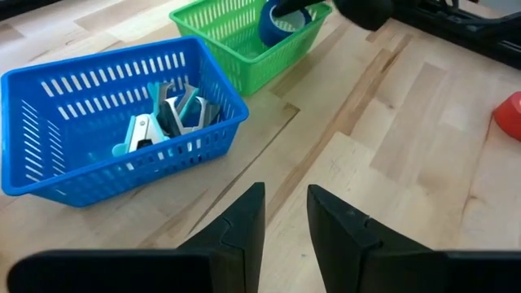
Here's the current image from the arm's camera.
<question>Robot: what's my move to the green basket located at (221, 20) in my own frame, on all axes, in inches? No need to be exact. Format: JSON Use signs: + is left and up and forward.</question>
<answer>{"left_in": 2, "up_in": 4, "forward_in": 10}</answer>
<question>How far must I push the gripper forward so the fingertips line up with the blue tape roll, in inches? No need to be exact. Format: JSON</question>
<answer>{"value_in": 9}</answer>
<question>Say the move that gets the fingers lined up with the blue tape roll. (Unit: inches) No need to be exact. Format: JSON Positive means left and up.</question>
<answer>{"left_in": 0, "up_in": 3}</answer>
